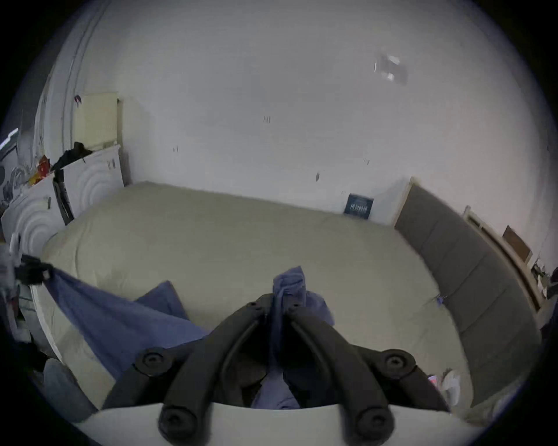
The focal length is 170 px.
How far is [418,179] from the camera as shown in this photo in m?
0.774

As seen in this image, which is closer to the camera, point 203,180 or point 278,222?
point 278,222

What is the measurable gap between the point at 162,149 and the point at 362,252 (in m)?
1.418

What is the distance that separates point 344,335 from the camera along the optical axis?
0.342m

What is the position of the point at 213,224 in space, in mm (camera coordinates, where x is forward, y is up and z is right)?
(694, -3, -290)

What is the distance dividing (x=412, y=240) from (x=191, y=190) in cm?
138.4

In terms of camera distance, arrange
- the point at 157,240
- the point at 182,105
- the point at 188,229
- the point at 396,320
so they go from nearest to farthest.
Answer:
the point at 396,320 < the point at 157,240 < the point at 188,229 < the point at 182,105

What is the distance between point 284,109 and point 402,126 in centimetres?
71.4

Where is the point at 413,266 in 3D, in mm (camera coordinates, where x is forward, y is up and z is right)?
(557, -188, 594)

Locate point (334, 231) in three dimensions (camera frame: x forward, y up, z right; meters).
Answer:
(0.776, -0.038, 0.270)

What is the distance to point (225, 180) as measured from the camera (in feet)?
3.331

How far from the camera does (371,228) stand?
0.855m

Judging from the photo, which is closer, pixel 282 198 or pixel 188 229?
pixel 188 229

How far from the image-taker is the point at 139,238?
1.712ft

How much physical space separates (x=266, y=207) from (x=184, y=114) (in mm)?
837

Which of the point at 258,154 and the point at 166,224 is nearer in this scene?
the point at 166,224

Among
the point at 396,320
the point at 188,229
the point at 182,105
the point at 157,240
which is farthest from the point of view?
the point at 182,105

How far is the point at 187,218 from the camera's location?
2.319 ft

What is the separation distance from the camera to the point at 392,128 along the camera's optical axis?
28.13 inches

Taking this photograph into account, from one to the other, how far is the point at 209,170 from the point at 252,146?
13.28 inches

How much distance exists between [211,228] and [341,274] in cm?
54.5

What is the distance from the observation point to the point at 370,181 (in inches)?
35.56

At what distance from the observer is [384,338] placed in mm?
321
